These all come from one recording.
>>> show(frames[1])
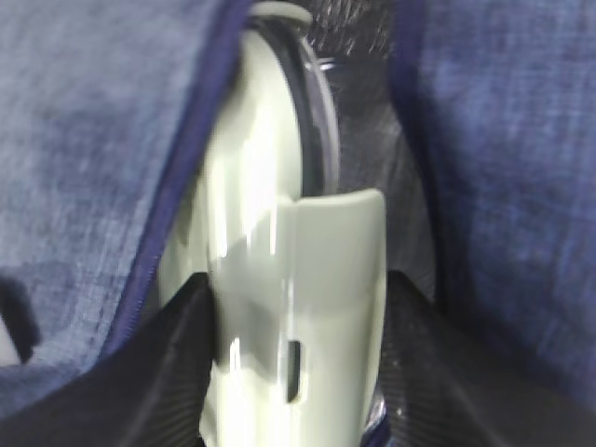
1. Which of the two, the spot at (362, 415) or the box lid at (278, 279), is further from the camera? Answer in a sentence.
Between the spot at (362, 415) and the box lid at (278, 279), the one lying at greater depth is the spot at (362, 415).
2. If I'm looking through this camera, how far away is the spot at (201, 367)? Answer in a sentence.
Relative to the camera, the spot at (201, 367) sits at a depth of 0.099 m.
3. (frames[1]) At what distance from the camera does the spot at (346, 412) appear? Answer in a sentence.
The spot at (346, 412) has a depth from the camera of 0.107 m.
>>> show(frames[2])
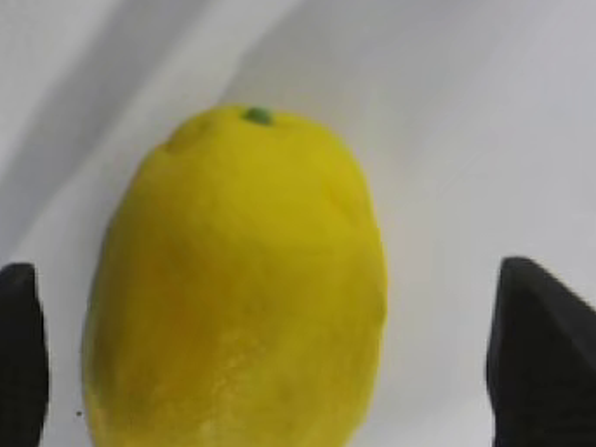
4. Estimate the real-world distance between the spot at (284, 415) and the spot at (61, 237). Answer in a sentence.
The Euclidean distance from the spot at (284, 415) to the spot at (61, 237) measures 0.066 m.
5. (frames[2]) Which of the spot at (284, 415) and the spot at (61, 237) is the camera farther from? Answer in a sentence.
Comparing the spot at (61, 237) and the spot at (284, 415), the more distant object is the spot at (61, 237).
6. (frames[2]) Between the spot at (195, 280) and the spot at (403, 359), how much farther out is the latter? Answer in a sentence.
The difference in camera distance, the spot at (403, 359) minus the spot at (195, 280), is 0.046 m.
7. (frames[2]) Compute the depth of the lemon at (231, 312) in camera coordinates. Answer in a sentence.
From where the picture was taken, the lemon at (231, 312) is about 0.130 m away.
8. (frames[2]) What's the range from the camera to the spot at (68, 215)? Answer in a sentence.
The camera depth at the spot at (68, 215) is 0.173 m.
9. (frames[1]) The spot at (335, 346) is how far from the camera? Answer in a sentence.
By my estimate, the spot at (335, 346) is 0.098 m from the camera.
